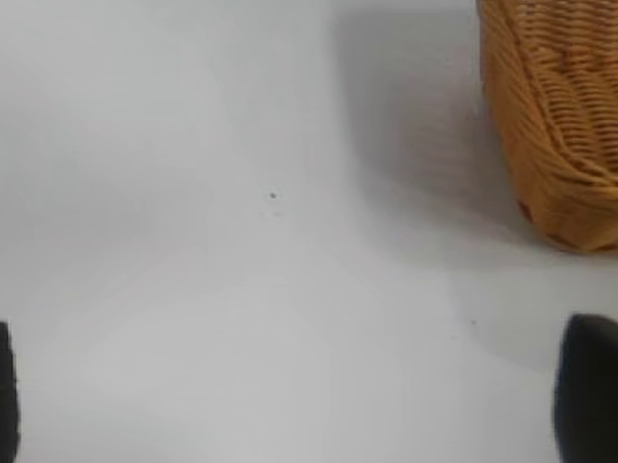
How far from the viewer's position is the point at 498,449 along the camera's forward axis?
37.3 cm

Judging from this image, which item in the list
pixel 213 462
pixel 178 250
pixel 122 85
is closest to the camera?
pixel 213 462

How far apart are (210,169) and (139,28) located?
130mm

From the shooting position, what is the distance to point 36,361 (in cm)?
38.3

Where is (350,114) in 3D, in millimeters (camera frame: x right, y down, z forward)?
(25, -70, 499)

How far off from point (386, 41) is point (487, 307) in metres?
0.207

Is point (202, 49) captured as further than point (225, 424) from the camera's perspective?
Yes

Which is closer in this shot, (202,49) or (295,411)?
(295,411)

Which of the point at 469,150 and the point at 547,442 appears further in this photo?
the point at 469,150

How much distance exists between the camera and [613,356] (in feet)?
0.350

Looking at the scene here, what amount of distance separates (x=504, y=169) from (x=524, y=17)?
3.80 inches

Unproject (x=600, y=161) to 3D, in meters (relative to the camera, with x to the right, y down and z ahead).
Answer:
(0.160, -0.039, 0.463)

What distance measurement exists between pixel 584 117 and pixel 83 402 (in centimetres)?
31.3

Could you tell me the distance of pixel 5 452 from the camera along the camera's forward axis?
119 millimetres

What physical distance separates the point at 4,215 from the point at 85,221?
0.138 feet

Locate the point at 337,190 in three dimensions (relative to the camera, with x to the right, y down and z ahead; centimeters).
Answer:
(1.6, -2.2, 46.1)

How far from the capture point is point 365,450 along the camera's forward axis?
36.8 centimetres

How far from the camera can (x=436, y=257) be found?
436 millimetres

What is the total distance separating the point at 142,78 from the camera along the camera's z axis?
50.5 centimetres

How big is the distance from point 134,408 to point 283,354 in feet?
0.235

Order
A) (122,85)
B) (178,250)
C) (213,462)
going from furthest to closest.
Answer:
(122,85) → (178,250) → (213,462)

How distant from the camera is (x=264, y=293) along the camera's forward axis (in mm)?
415

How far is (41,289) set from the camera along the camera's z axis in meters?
0.408
